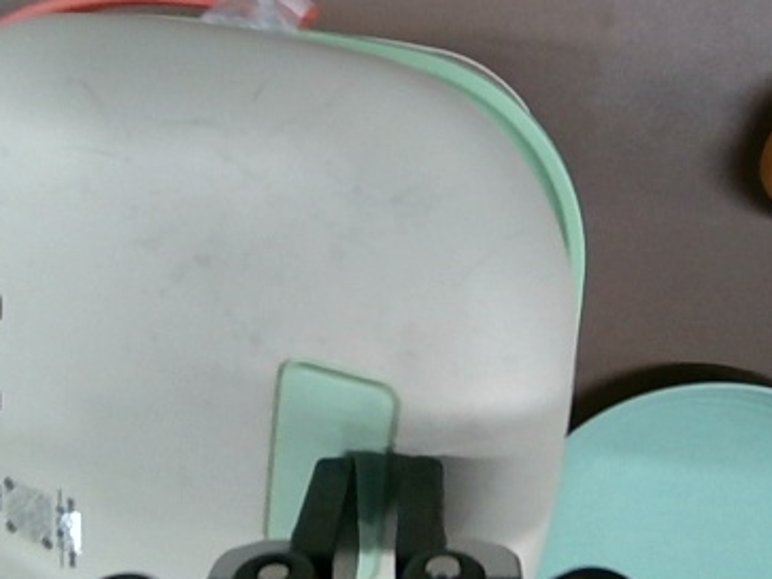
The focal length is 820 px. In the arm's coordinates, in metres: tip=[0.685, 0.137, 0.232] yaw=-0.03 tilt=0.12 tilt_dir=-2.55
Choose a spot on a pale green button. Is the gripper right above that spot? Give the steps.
Pale green button: pixel (332, 431)
Spot straight below the gripper: (385, 483)
Error right in the image ≈ -0.009 m
Error up in the image ≈ 0.011 m
Image right, in the arm's axes = (cos(yaw), sin(yaw)) = (cos(-0.03), sin(-0.03)) = (1.000, -0.030)
Image up, in the arm's axes = (-sin(yaw), cos(yaw)) = (0.030, 1.000)
Move = error right × image right + error up × image up = -0.009 × (1.000, -0.030) + 0.011 × (0.030, 1.000) = (-0.009, 0.011) m
New position = tip + move = (0.685, 0.137) + (-0.009, 0.011) = (0.676, 0.148) m
Length of the move = √((-0.009)² + 0.011²) = 0.014 m
Lined up (within 0.02 m)? 0.014 < 0.02, so yes
